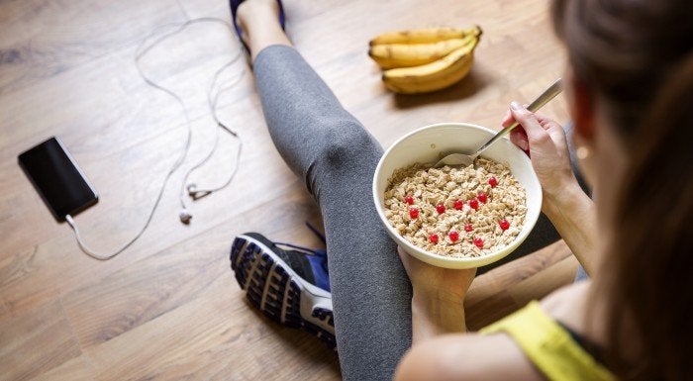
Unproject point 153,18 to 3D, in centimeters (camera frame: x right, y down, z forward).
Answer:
(-50, -45, 154)

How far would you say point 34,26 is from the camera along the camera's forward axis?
152 centimetres

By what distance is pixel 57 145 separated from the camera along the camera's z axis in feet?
4.50

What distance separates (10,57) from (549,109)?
133 centimetres

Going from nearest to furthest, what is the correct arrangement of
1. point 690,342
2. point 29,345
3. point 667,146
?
point 667,146 → point 690,342 → point 29,345

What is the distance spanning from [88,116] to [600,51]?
1299 mm

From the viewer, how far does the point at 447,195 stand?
952 mm

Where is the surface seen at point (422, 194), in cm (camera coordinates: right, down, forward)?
(12, 1, 95)

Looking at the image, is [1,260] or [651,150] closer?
[651,150]

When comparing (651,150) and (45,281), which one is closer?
(651,150)

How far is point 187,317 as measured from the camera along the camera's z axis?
120 centimetres

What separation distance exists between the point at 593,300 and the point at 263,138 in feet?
3.34

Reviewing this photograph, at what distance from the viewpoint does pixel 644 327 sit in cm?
43

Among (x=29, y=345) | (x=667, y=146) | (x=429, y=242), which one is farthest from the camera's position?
(x=29, y=345)

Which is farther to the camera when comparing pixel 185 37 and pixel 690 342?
pixel 185 37

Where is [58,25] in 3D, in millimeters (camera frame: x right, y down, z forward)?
(-746, -429, 1528)

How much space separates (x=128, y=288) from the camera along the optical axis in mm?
1230

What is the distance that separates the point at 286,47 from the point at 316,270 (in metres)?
0.47

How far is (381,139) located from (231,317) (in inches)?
20.5

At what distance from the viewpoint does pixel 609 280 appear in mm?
433

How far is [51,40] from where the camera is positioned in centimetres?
151

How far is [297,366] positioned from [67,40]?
102cm

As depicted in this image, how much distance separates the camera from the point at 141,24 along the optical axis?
153 cm
